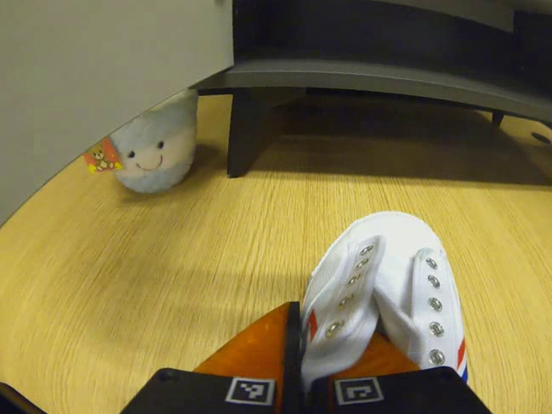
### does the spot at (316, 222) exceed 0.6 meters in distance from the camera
No

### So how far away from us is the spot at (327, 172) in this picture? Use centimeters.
31.6 centimeters

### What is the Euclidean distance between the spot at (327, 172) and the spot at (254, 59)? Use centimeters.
17.3 centimeters

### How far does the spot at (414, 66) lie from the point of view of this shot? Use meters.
0.234 meters

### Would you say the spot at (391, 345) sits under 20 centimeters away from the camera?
Yes

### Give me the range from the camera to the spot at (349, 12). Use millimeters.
328 millimeters

